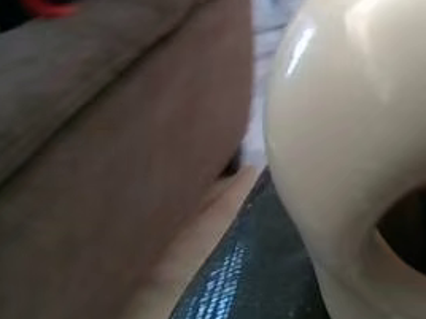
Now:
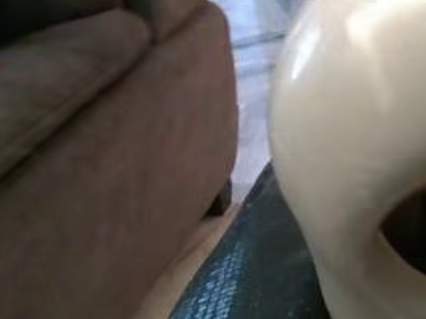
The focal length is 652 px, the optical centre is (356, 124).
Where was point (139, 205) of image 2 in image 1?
[184, 143]
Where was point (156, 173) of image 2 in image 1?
[197, 118]
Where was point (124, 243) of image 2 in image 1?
[173, 175]
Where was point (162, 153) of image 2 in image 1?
[203, 101]
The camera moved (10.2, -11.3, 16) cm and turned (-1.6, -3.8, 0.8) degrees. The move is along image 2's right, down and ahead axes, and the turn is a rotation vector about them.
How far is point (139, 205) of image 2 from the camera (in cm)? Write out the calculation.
Same point in image 1: (184, 143)
Lens distortion: small
Without the rotation = (184, 143) rotated by (1.6, 3.8, -0.8) degrees = (230, 127)
Shift in x = 230 - 139 = 91 px
Pixels from centre = 230 - 356 = -126 px
Depth = (focal length * move right - pixels from centre * move ahead) / shift = (652 * 10.2 - (-126) * 16) / 91 = (6650.4 - (-2016)) / 91 = 8666.4 / 91 = 95.2 cm
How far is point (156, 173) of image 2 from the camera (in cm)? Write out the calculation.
Same point in image 1: (197, 118)
Lens distortion: small
Without the rotation = (197, 118) rotated by (1.6, 3.8, -0.8) degrees = (242, 102)
Shift in x = 242 - 156 = 86 px
Pixels from centre = 242 - 356 = -114 px
Depth = (focal length * move right - pixels from centre * move ahead) / shift = (652 * 10.2 - (-114) * 16) / 86 = (6650.4 - (-1824)) / 86 = 8474.4 / 86 = 98.5 cm
